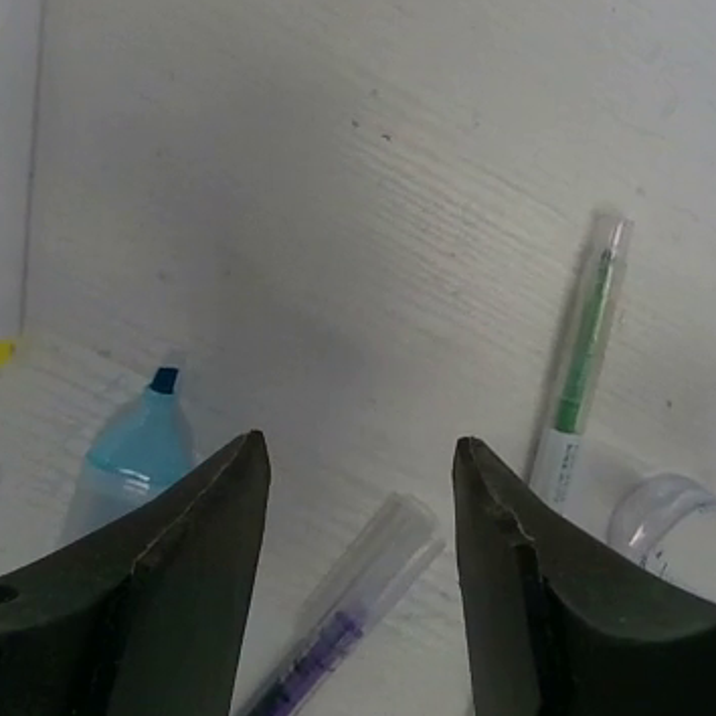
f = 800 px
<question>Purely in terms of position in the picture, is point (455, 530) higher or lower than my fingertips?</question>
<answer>lower</answer>
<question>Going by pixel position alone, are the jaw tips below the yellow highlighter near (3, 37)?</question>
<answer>yes</answer>
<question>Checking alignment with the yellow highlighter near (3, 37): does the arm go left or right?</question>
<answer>left</answer>
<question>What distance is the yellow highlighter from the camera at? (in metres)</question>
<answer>~0.162 m</answer>
